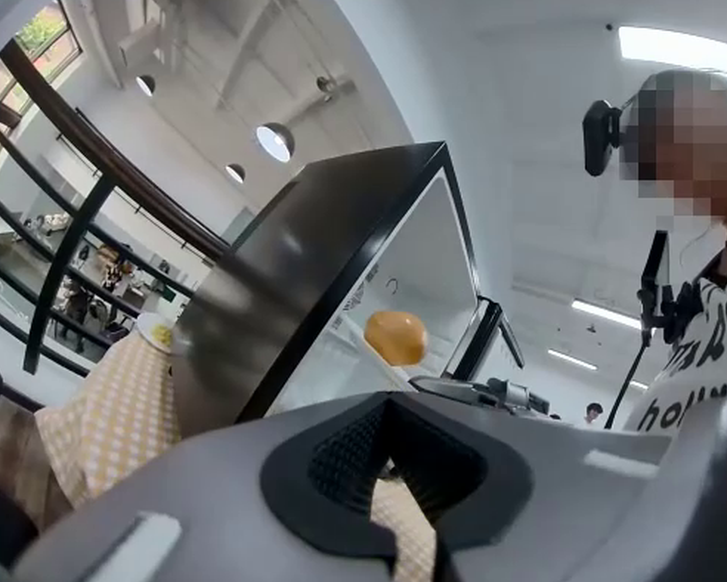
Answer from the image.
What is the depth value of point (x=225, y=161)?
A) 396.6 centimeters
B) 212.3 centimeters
A
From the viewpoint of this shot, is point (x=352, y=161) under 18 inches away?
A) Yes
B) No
A
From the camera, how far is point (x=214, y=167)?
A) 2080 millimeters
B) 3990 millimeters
B
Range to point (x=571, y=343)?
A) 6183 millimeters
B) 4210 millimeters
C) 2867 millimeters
B
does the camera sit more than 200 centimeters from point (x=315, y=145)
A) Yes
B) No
A
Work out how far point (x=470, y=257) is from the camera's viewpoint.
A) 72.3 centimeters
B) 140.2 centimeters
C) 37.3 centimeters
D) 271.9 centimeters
C
